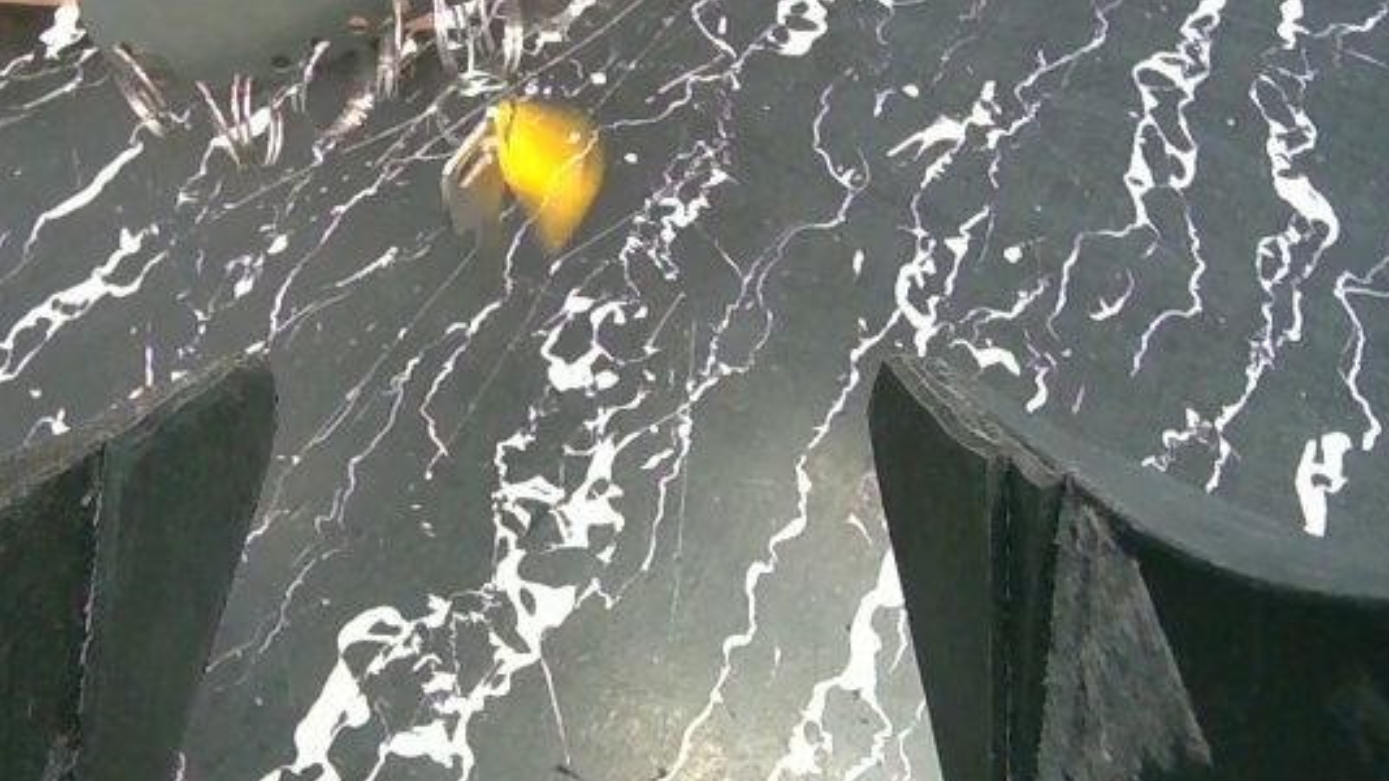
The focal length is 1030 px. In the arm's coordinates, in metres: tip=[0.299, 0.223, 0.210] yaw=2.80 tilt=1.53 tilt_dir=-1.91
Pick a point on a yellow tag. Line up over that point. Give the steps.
Yellow tag: pixel (547, 144)
Going straight down, the gripper lands at: (635, 707)
Offset right in the image ≈ -0.032 m
Offset up in the image ≈ 0.224 m
Image right, in the arm's axes = (cos(yaw), sin(yaw)) = (cos(2.80), sin(2.80)) = (-0.942, 0.335)
Image up, in the arm's axes = (-sin(yaw), cos(yaw)) = (-0.335, -0.942)
Move = offset right × image right + offset up × image up = -0.032 × (-0.942, 0.335) + 0.224 × (-0.335, -0.942) = (-0.045, -0.222) m
New position = tip + move = (0.299, 0.223) + (-0.045, -0.222) = (0.254, 0.001) m
Length of the move = √((-0.045)² + (-0.222)²) = 0.227 m
Already lined up (within 0.02 m)? 0.227 ≥ 0.02, so no
